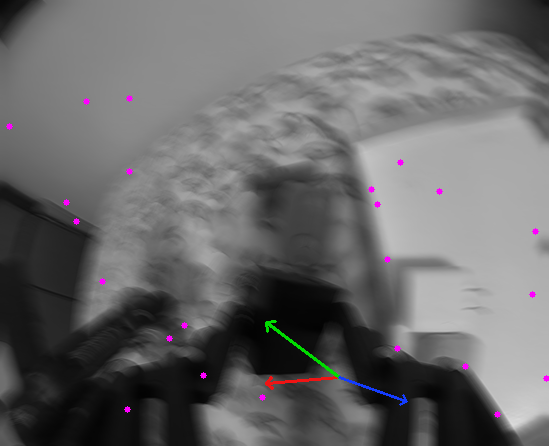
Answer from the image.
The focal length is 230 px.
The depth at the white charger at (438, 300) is 10.7 cm.
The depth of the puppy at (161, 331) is 16.1 cm.
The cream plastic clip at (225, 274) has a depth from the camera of 20.6 cm.
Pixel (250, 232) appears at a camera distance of 25.1 cm.
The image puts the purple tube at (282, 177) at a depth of 22.1 cm.
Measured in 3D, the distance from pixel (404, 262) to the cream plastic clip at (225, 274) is 15.2 cm.
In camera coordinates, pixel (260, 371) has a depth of 9.5 cm.
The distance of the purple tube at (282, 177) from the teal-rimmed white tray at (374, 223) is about 10.1 cm.
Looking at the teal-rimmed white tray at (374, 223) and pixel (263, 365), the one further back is the teal-rimmed white tray at (374, 223).
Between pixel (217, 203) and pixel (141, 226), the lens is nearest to pixel (217, 203).
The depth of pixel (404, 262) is 15.2 cm.
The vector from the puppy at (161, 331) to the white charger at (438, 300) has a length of 20.3 cm.
